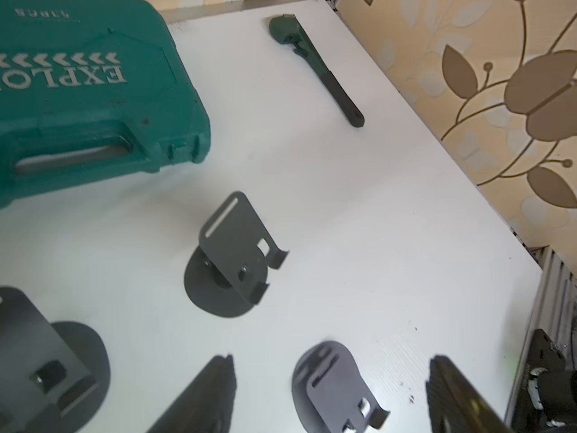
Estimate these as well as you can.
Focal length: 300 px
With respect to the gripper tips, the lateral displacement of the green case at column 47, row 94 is 0.249 meters left.
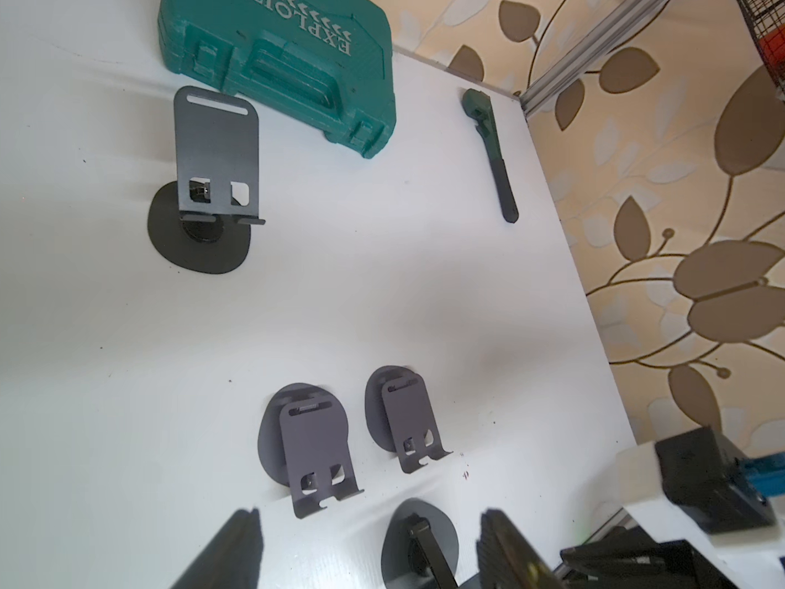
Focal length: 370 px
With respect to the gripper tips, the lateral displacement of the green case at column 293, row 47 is 0.080 meters left.
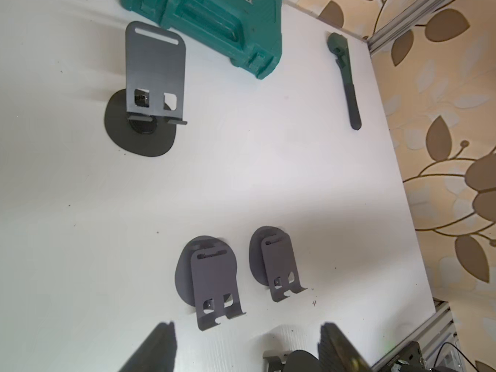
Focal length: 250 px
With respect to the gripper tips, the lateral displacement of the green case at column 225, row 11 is 0.034 meters left.
